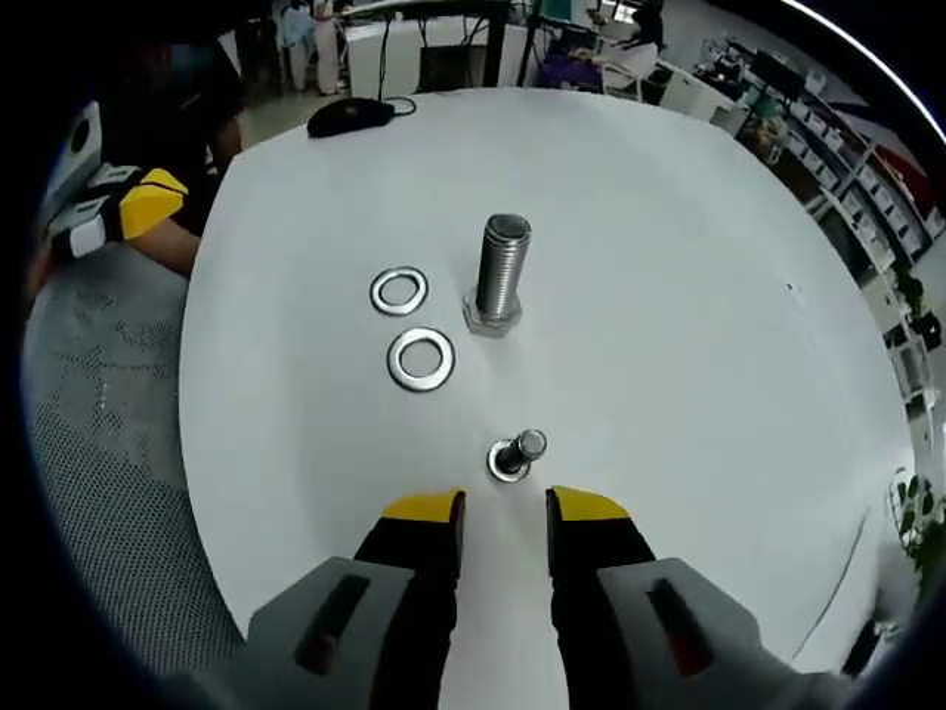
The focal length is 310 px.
In a depth map from this camera where larger values mean farther, would the mouse have a smaller value than the small washer at pixel (429, 383)? -> no
If a level laser beam moves downward across the image from its top, which of the mouse or the small washer at pixel (429, 383) does it cross first? -> the mouse
With +z pointing forward from the camera, does the small washer at pixel (429, 383) have the lesser z coordinate compared with the mouse? -> yes
